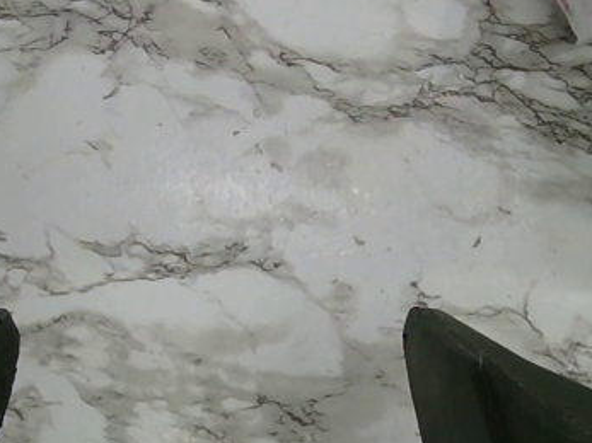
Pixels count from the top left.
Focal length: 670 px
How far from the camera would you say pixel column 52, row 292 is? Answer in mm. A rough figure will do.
Approximately 327 millimetres.
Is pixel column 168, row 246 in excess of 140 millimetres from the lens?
Yes.
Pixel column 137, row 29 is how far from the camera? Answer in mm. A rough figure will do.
Approximately 334 millimetres.
